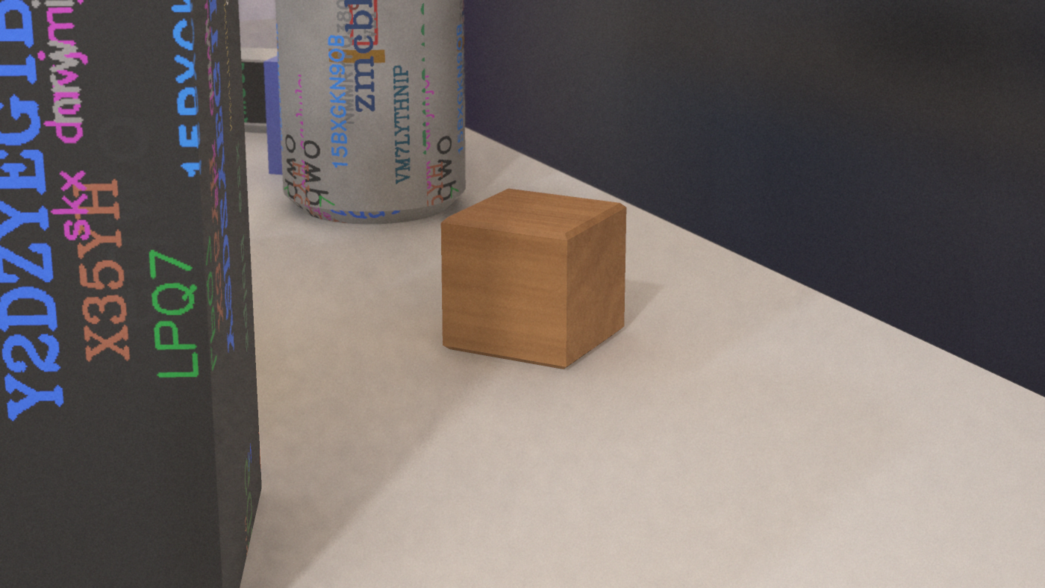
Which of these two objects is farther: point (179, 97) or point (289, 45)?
point (289, 45)

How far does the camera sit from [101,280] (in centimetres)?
29.9

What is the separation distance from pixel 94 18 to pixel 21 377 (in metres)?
0.063

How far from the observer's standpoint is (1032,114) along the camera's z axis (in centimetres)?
60.7

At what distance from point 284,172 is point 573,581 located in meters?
0.291

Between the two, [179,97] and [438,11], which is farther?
[438,11]

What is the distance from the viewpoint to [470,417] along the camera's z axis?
431mm

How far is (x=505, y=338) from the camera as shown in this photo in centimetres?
46.6

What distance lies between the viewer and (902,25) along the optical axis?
0.663 meters

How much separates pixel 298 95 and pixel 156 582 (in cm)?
29.5

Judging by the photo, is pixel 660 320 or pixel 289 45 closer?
pixel 660 320

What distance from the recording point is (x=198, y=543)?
314mm

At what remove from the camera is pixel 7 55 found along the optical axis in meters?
0.287

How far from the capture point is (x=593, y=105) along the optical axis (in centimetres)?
89.1

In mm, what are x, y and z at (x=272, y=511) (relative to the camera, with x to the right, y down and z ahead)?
(-53, 46, 379)

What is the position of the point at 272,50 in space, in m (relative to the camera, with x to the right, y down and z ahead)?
(-0.101, -0.098, 0.717)

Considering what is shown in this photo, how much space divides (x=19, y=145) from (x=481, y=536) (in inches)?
5.10
